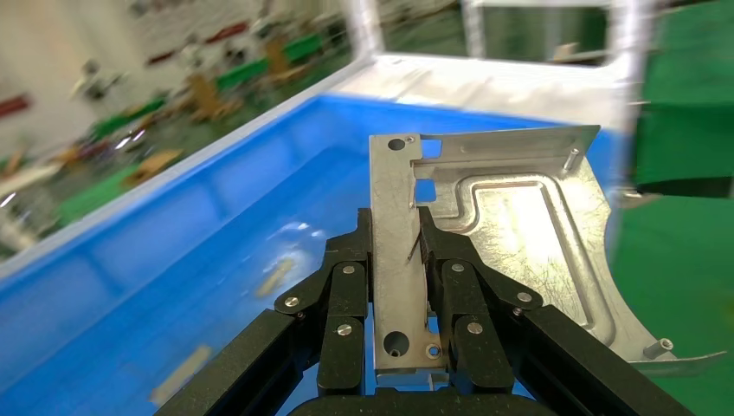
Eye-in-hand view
nearer to lens (point (x=627, y=286) / point (x=692, y=335)) - point (x=692, y=335)
point (x=630, y=257) range from camera - 0.577 m
point (x=647, y=289) depth value - 0.528 m
point (x=709, y=293) z distance from camera - 0.501 m
depth at point (x=684, y=291) - 0.512 m
d(point (x=692, y=335), point (x=684, y=291)) - 0.072 m
